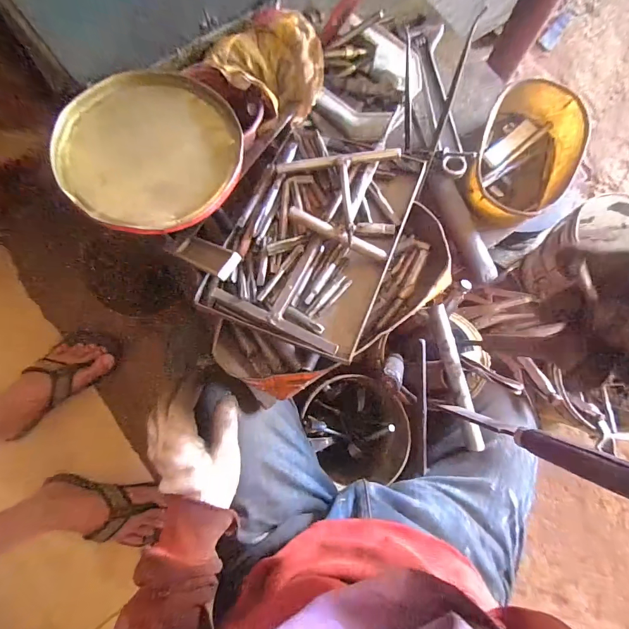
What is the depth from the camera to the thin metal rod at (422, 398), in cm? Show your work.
Edges: (422, 339), (422, 475)
Real size parallel to the image plane ≈ 18.2 cm
Apparent size = 475 - 339 = 136 px
Focal length ≈ 360 px
Depth = focal length * real size / apparent size = 360 * 18.2 / 136 = 48.2 cm
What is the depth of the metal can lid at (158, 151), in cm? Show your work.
Edges: (48, 151), (243, 151)
Real size parallel to the image plane ≈ 21.2 cm
Apparent size = 243 - 48 = 195 px
Depth = focal length * real size / apparent size = 360 * 21.2 / 195 = 39.1 cm
